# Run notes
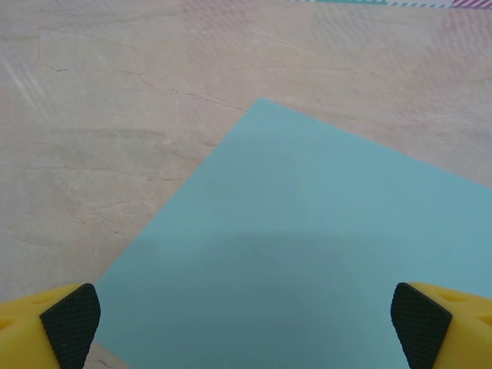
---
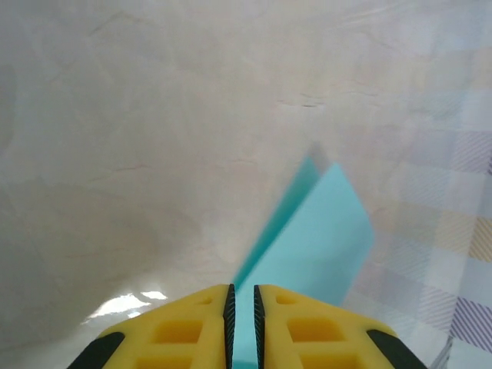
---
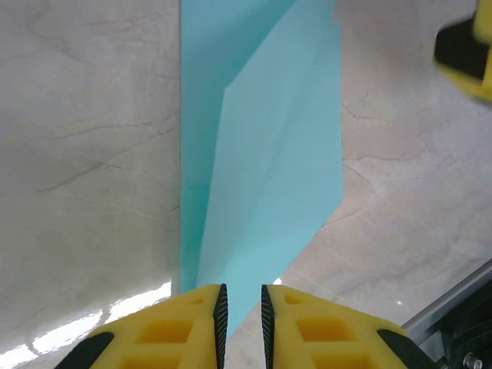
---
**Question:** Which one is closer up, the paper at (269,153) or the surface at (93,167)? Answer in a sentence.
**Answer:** Between the surface at (93,167) and the paper at (269,153), the nearer to the camera turns out to be the surface at (93,167).

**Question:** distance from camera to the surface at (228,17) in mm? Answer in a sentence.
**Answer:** From where the picture was taken, the surface at (228,17) is about 148 mm away.

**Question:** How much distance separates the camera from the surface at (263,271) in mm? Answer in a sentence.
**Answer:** The picture puts the surface at (263,271) at a depth of 161 mm.

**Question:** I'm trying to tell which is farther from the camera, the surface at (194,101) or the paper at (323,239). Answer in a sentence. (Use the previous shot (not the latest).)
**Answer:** Between the surface at (194,101) and the paper at (323,239), the one lying at greater depth is the paper at (323,239).

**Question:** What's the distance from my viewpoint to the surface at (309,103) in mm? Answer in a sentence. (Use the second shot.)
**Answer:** From the lens, the surface at (309,103) is about 144 mm away.

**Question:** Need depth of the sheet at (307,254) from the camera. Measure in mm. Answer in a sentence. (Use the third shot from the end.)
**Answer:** The picture puts the sheet at (307,254) at a depth of 160 mm.

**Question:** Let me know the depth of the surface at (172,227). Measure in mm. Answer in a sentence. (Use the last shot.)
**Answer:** The z-distance from the camera to the surface at (172,227) is 140 mm.

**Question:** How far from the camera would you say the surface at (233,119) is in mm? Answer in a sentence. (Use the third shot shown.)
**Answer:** Looking through the camera, the surface at (233,119) is about 151 mm away.

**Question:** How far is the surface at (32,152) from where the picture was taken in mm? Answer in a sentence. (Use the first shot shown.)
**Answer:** The distance from the camera to the surface at (32,152) is 193 mm.

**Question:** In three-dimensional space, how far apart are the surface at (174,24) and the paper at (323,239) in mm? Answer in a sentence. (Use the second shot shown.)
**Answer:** The real-world distance between the surface at (174,24) and the paper at (323,239) is approximately 137 mm.

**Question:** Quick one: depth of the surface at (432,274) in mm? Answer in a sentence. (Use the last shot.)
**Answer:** Looking through the camera, the surface at (432,274) is about 221 mm away.

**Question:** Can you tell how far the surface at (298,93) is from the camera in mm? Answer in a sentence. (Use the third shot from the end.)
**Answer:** Relative to the camera, the surface at (298,93) sits at a depth of 241 mm.

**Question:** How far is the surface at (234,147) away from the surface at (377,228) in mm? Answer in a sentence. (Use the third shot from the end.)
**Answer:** The 3D distance between the surface at (234,147) and the surface at (377,228) comes to 101 mm.

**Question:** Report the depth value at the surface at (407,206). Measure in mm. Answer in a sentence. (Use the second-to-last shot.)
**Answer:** The z-distance from the camera to the surface at (407,206) is 273 mm.

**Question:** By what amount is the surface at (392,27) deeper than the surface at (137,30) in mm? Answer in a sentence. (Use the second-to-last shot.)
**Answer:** Along the depth axis, the surface at (392,27) lies beyond the surface at (137,30) by 105 mm.

